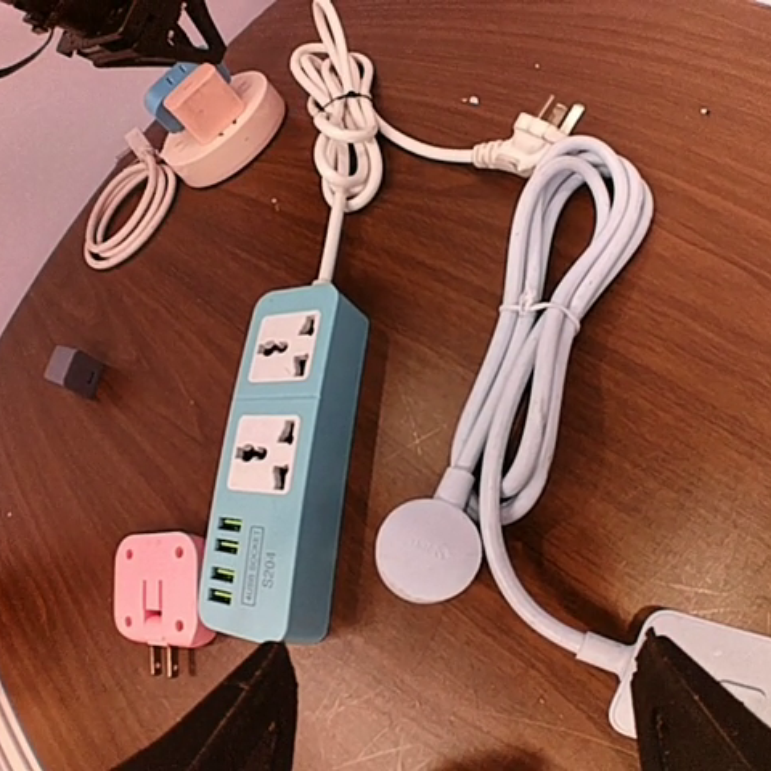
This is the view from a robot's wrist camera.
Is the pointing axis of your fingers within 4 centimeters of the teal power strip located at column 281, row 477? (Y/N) N
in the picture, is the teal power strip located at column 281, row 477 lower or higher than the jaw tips higher
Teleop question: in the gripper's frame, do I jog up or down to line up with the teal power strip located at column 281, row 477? down
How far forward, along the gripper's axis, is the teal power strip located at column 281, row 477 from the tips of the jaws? 12.0 centimeters
